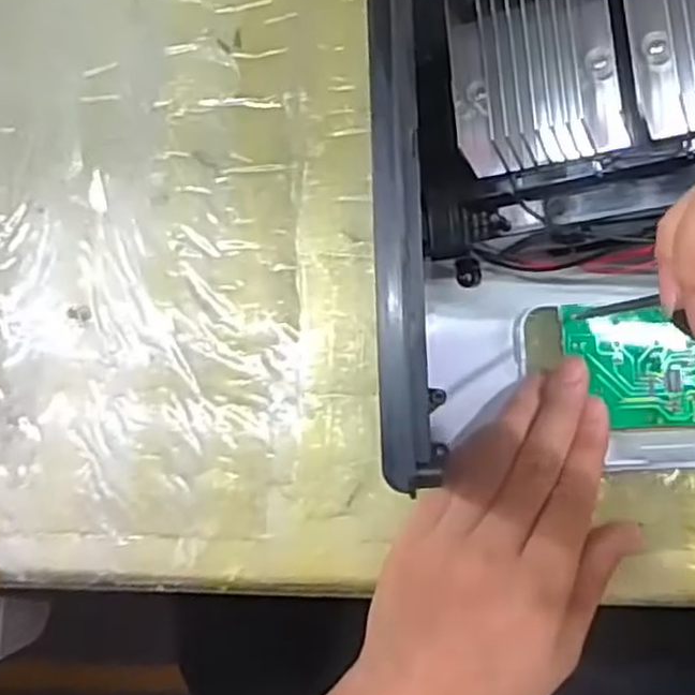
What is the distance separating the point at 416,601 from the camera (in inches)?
12.41

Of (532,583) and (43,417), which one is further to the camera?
(43,417)

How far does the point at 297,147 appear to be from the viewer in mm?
379

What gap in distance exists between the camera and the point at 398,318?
23.2 centimetres

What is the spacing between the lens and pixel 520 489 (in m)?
0.318

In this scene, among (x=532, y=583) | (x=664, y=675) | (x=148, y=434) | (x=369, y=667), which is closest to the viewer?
(x=532, y=583)

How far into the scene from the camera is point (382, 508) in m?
0.360

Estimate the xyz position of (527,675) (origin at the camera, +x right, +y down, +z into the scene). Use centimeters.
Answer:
(7.2, 12.8, 30.4)

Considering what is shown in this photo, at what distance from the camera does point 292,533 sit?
1.177 feet

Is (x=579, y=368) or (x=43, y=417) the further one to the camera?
(x=43, y=417)

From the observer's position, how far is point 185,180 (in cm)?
38.2

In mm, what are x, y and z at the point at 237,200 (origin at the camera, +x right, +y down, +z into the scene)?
(-53, -74, 382)

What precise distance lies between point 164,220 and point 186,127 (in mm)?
49

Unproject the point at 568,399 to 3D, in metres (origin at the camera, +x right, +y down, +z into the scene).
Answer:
(0.098, 0.022, 0.328)

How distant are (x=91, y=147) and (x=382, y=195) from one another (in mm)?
210

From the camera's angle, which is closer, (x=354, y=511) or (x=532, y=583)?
(x=532, y=583)

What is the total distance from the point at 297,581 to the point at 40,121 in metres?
0.257

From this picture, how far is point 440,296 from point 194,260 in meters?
0.120

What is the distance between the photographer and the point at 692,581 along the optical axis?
1.134 ft

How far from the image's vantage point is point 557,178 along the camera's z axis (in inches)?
12.01

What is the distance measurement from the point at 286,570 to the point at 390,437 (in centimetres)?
15.7

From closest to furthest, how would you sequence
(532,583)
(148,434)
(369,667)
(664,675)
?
(532,583), (369,667), (148,434), (664,675)

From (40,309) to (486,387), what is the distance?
0.215m
